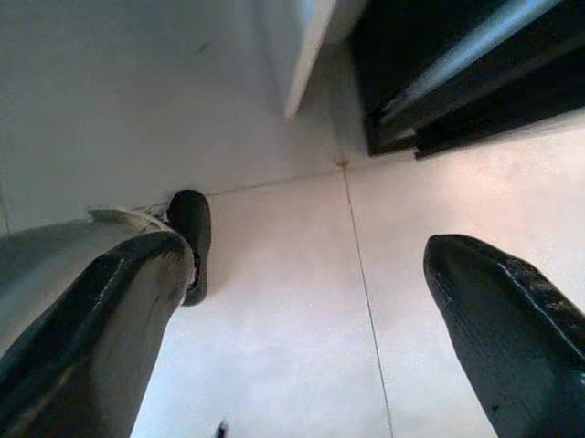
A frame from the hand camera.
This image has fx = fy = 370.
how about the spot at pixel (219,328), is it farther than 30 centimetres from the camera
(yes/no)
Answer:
Yes
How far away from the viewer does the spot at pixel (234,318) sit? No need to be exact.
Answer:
Estimated at 66 centimetres.
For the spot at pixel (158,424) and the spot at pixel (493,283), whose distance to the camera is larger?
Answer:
The spot at pixel (158,424) is deeper.
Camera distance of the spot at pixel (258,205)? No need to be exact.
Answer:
Around 65 centimetres.
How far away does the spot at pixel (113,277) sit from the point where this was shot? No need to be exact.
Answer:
I'd say 7 centimetres.
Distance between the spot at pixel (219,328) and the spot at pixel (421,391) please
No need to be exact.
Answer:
About 40 centimetres.
